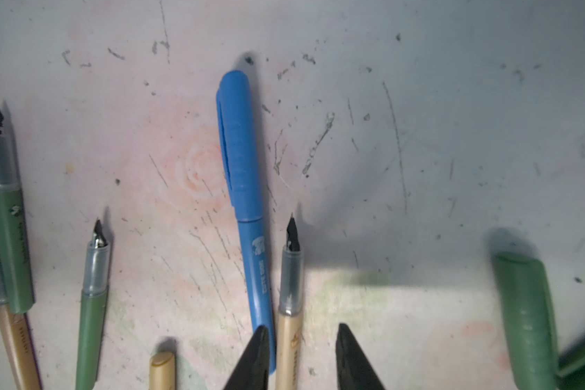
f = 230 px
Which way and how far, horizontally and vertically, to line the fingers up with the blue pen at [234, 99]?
Left 2.7 cm, up 7.9 cm
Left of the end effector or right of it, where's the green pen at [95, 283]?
Left
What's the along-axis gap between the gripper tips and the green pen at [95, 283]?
3.8 cm
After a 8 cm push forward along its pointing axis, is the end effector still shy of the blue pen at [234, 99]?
No
